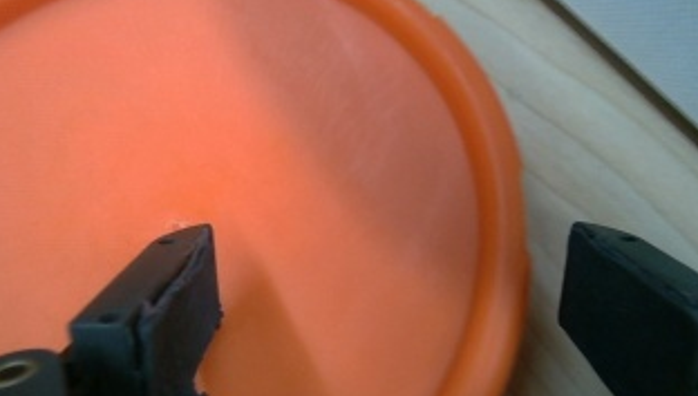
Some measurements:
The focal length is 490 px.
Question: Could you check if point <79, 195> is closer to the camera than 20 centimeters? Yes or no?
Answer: yes

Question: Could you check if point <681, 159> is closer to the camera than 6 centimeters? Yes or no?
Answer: no

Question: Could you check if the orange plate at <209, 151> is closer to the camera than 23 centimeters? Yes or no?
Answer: yes

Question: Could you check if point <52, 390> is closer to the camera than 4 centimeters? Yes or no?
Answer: no

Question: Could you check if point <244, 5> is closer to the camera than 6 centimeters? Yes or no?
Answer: no

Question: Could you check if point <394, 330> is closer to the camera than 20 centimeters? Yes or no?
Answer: yes

